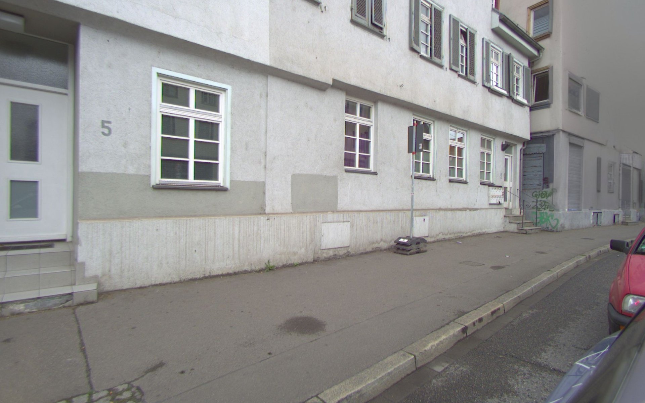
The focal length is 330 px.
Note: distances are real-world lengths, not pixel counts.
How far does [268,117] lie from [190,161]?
1.61m

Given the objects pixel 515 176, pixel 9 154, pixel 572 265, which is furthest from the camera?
pixel 515 176

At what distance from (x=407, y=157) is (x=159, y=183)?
610cm

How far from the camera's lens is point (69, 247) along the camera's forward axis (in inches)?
181

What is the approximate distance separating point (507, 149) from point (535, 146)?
2.35 metres

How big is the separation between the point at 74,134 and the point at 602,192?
63.6ft

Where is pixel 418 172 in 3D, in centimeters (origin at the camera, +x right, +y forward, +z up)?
(276, 919, 68)

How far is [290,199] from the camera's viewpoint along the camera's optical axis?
638 cm

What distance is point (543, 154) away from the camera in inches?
545

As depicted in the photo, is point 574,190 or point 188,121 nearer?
point 188,121

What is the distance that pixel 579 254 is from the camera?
792cm

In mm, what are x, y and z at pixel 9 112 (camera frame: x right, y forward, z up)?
(-5052, 5453, 1346)

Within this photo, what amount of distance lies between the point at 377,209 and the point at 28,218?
638 cm

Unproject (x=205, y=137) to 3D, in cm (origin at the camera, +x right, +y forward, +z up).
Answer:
(-183, 543, 94)

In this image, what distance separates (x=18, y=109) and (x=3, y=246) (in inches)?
100

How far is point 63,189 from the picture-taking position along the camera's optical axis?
195 inches

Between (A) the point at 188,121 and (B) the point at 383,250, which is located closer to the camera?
(A) the point at 188,121

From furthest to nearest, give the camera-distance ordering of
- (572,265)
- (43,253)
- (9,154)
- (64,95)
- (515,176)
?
(515,176), (572,265), (64,95), (9,154), (43,253)

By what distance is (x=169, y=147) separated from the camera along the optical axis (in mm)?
5075

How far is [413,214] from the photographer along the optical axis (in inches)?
313

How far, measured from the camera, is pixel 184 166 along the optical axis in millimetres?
5308

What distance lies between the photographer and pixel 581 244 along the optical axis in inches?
377
